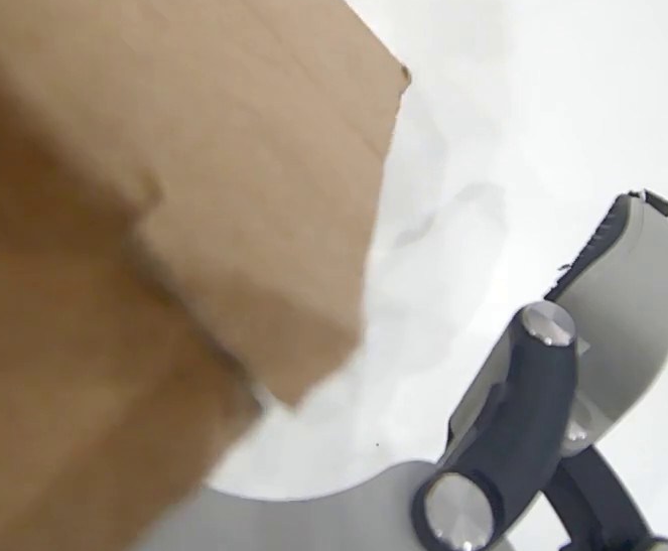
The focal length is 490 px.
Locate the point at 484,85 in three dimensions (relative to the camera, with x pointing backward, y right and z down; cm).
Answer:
(-16.2, 5.1, -6.6)

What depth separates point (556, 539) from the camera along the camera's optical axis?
0.751ft

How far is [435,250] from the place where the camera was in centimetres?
18.2

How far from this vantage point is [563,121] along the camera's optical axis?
6.60 inches

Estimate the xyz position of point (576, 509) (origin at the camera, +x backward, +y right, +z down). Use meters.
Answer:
(-0.089, 0.039, 0.038)

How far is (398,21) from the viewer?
153 mm

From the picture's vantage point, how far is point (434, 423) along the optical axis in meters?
0.207

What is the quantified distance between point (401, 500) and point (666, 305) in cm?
5.3

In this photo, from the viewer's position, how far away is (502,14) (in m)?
0.154

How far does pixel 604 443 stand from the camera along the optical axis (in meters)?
0.213

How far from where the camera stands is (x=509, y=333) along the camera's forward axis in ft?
0.279

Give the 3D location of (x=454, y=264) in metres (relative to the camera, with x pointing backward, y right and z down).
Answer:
(-0.184, 0.043, -0.005)

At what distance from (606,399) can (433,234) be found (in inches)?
4.02

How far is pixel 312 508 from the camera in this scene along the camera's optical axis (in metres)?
0.064

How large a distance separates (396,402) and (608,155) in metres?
0.122
